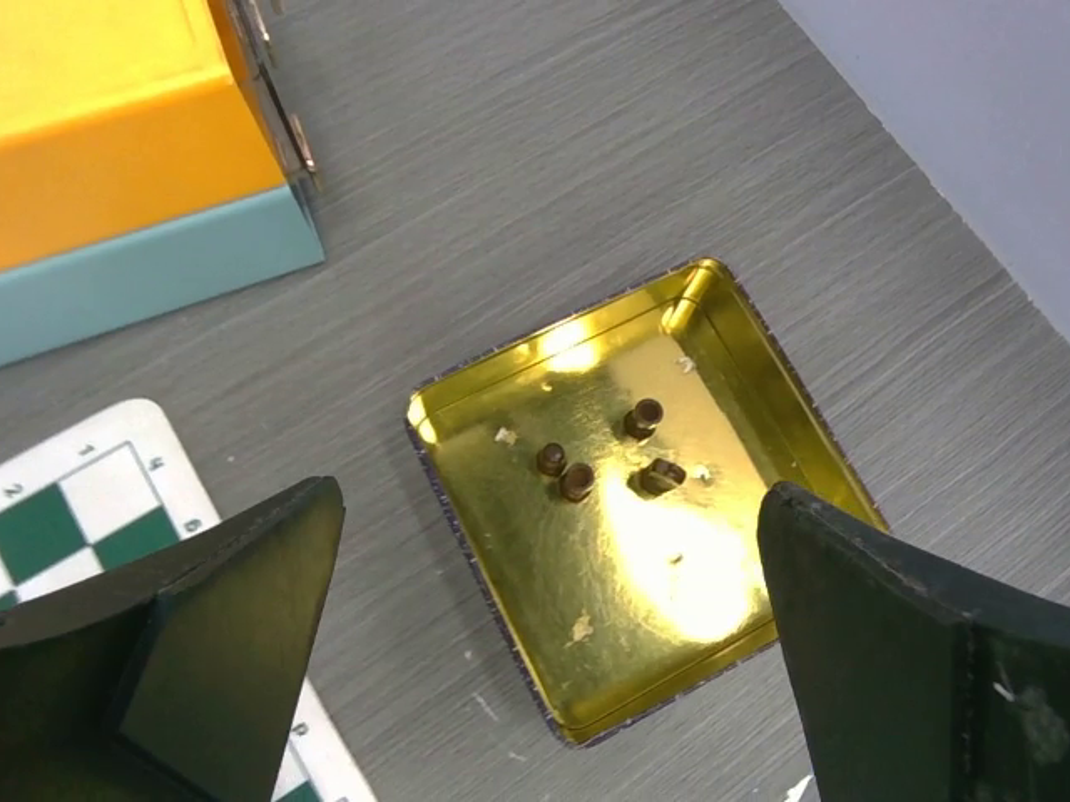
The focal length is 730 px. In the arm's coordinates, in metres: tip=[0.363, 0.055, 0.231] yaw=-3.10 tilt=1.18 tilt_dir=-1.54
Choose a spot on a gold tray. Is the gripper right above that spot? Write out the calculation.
Gold tray: pixel (617, 575)
Going straight down, the gripper lands at: (535, 579)
Offset right in the picture ≈ 0.040 m
Offset up in the picture ≈ 0.002 m
Picture right, in the arm's axes = (cos(yaw), sin(yaw)) = (cos(-3.10), sin(-3.10)) = (-0.999, -0.042)
Picture up, in the arm's axes = (-sin(yaw), cos(yaw)) = (0.042, -0.999)
Move = offset right × picture right + offset up × picture up = 0.040 × (-0.999, -0.042) + 0.002 × (0.042, -0.999) = (-0.040, -0.004) m
New position = tip + move = (0.363, 0.055) + (-0.040, -0.004) = (0.323, 0.051) m
Length of the move = √((-0.040)² + (-0.004)²) = 0.040 m
Lined up (within 0.02 m)? 0.040 ≥ 0.02, so no
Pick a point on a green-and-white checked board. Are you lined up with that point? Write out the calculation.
Green-and-white checked board: pixel (96, 500)
Going straight down, the gripper lands at: (535, 579)
Offset right in the picture ≈ -0.215 m
Offset up in the picture ≈ 0.036 m
Picture right, in the arm's axes = (cos(yaw), sin(yaw)) = (cos(-3.10), sin(-3.10)) = (-0.999, -0.042)
Picture up, in the arm's axes = (-sin(yaw), cos(yaw)) = (0.042, -0.999)
Move = offset right × picture right + offset up × picture up = -0.215 × (-0.999, -0.042) + 0.036 × (0.042, -0.999) = (0.216, -0.027) m
New position = tip + move = (0.363, 0.055) + (0.216, -0.027) = (0.579, 0.028) m
Length of the move = √(0.216² + (-0.027)²) = 0.218 m
Lined up (within 0.02 m)? 0.218 ≥ 0.02, so no
